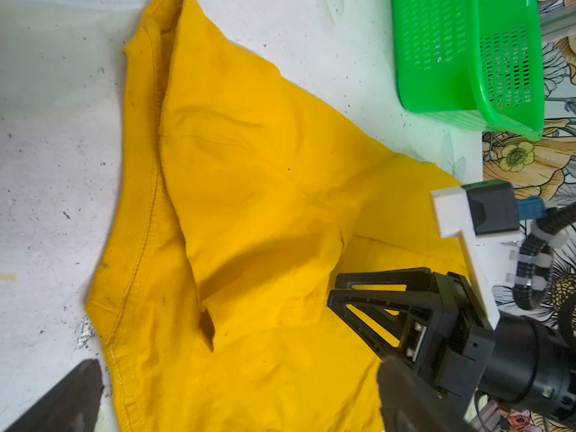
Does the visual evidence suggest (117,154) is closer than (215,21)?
Yes

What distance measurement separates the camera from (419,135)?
0.472 metres

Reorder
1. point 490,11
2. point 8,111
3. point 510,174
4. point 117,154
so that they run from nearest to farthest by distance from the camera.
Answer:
point 8,111 < point 117,154 < point 490,11 < point 510,174

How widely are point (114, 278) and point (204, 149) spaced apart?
0.309 feet

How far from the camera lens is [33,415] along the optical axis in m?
0.063

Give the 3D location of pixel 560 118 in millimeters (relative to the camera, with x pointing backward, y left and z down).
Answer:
(-691, -534, -184)

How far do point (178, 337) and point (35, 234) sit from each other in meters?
0.101

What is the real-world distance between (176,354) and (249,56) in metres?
0.205

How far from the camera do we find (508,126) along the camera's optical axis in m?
0.414

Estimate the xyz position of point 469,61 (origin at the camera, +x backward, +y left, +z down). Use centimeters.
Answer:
(-33.4, -18.0, -14.7)

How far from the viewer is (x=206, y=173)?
200 mm

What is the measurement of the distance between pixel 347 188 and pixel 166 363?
227mm

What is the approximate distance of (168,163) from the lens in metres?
0.180

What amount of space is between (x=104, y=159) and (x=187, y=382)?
0.473ft

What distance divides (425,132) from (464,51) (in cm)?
15.1

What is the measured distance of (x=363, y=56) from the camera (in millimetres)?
366

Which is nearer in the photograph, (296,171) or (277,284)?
(277,284)

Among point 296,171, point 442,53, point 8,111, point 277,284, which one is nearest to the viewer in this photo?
point 8,111

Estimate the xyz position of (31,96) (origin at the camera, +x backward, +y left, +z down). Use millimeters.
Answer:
(-134, 132, -57)

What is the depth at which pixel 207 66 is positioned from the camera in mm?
194

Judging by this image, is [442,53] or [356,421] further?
[442,53]

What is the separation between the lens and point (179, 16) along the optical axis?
172mm

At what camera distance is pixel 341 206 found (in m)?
0.311
